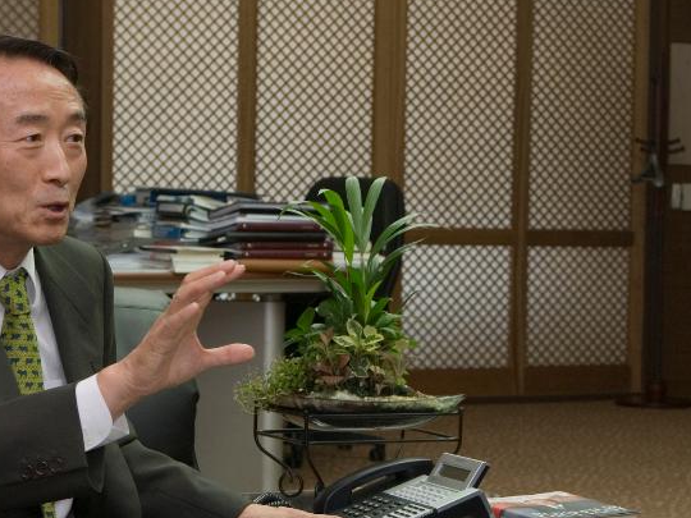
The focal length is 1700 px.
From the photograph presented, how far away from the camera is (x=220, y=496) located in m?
2.74

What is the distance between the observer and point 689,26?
9.50 meters

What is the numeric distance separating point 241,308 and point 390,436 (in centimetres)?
209

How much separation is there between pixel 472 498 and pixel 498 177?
252 inches

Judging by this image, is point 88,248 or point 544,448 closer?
point 88,248

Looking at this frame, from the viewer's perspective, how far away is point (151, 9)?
8.50 meters

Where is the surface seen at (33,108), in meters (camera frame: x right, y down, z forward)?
(-0.48, -0.23, 2.67)

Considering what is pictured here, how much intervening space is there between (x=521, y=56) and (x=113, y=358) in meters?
6.50

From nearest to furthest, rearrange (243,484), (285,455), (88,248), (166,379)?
(166,379)
(88,248)
(243,484)
(285,455)

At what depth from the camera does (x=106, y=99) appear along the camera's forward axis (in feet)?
27.6

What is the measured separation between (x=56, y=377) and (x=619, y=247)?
23.1 feet

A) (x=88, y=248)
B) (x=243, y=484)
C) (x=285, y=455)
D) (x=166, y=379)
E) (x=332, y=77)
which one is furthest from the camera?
(x=332, y=77)

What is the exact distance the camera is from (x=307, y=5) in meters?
8.76

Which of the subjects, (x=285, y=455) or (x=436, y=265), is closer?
(x=285, y=455)

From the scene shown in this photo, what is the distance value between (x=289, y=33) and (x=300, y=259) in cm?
350

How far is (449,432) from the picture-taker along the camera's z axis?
8123 mm

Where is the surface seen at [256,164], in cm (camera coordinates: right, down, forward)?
(-45, -48, 868)

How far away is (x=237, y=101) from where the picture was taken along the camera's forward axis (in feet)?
28.3

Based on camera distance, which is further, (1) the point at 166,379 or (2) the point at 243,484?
(2) the point at 243,484

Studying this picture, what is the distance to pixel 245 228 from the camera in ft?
17.8

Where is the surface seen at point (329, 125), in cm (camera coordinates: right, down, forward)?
(-8, -68, 879)

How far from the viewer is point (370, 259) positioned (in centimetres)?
344

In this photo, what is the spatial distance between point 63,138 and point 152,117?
5831 mm
